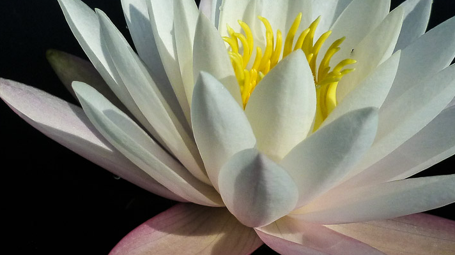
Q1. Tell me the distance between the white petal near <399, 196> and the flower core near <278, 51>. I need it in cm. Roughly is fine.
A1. Roughly 5 centimetres.

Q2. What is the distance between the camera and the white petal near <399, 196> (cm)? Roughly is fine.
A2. Roughly 14 centimetres.

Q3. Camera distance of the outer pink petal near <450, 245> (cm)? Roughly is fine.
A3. Roughly 16 centimetres.

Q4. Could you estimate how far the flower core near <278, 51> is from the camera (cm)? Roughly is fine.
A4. Roughly 18 centimetres.

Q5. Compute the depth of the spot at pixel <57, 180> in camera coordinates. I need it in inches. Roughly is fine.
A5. Roughly 7 inches.

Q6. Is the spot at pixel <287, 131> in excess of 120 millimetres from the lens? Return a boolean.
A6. True

